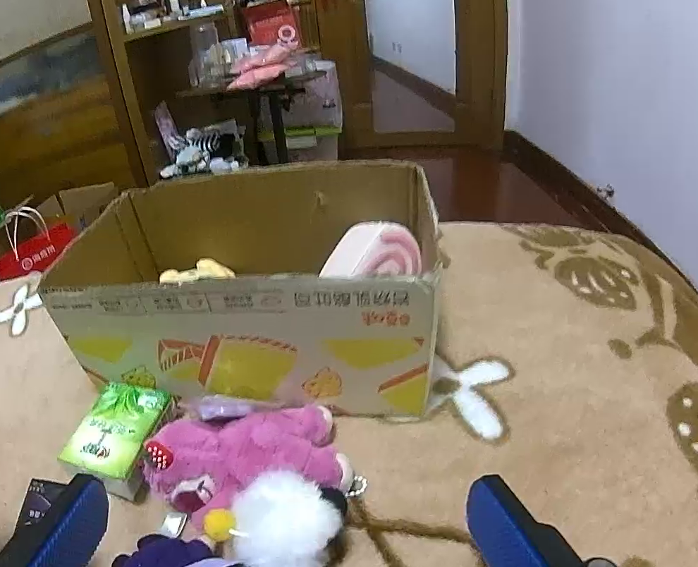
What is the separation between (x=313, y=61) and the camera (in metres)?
1.315

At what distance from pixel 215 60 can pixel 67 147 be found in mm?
597

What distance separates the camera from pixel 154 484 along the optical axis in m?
0.203

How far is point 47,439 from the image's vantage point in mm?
251

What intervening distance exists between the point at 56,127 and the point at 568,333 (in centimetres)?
154.8

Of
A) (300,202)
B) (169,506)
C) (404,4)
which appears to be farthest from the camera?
(404,4)

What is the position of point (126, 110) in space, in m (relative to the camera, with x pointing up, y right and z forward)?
(0.555, -0.643, 1.126)

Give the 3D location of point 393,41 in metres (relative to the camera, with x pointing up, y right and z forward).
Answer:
(1.096, 0.233, 1.747)

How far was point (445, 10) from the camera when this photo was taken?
165.2 cm

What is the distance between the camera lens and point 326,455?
220mm

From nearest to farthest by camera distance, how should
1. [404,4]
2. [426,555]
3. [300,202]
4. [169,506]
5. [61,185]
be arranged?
[426,555], [169,506], [300,202], [61,185], [404,4]

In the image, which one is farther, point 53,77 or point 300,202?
point 53,77

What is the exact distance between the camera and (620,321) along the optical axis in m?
0.325

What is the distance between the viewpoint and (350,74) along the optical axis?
1765 millimetres

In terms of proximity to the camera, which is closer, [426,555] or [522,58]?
[426,555]

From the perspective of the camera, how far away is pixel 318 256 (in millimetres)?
364

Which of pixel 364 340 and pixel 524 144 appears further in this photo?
pixel 524 144

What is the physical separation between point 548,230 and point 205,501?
0.428 metres

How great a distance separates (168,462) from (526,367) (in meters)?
0.241

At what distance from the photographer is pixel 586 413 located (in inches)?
9.98

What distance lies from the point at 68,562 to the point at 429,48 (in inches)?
82.70

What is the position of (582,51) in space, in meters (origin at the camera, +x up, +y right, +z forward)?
(0.897, 0.895, 1.297)

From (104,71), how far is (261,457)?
4.269 feet
